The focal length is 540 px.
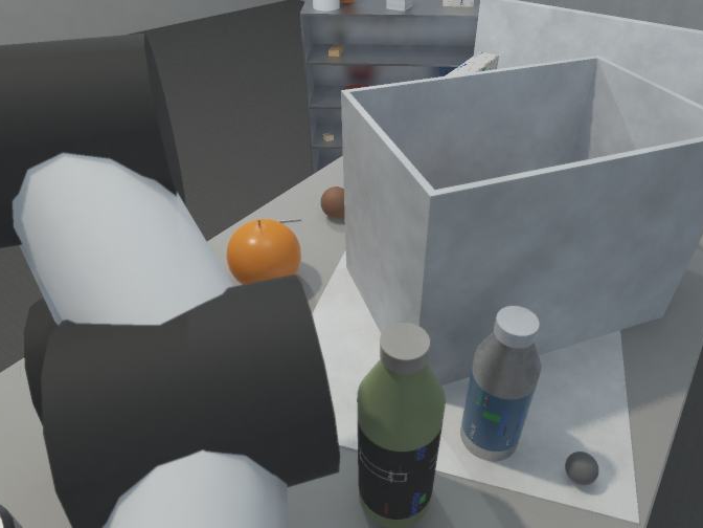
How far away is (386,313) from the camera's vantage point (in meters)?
0.53

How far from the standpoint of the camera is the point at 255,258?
577mm

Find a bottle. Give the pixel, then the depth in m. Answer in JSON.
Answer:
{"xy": [399, 429], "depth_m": 0.332}

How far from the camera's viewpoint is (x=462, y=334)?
47.7 centimetres

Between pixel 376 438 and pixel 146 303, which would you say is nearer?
pixel 146 303

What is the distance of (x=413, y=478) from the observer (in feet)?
1.21

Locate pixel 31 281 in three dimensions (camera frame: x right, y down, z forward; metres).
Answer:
(-0.974, 0.053, 1.685)

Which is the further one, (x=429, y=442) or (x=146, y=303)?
(x=429, y=442)

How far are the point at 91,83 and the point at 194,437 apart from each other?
0.550 feet

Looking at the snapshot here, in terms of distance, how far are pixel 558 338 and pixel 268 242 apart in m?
0.32

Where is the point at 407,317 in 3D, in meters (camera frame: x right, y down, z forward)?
(0.050, 0.048, 0.474)

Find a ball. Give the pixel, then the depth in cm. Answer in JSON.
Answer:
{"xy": [582, 468], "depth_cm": 42.1}

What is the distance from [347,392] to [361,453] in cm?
13.7

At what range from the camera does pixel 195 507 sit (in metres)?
0.21

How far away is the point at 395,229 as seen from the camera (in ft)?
1.48

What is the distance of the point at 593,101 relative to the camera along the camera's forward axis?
600 mm

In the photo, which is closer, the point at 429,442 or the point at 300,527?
the point at 429,442

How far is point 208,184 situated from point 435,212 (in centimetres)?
185.5

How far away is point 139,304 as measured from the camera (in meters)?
0.24
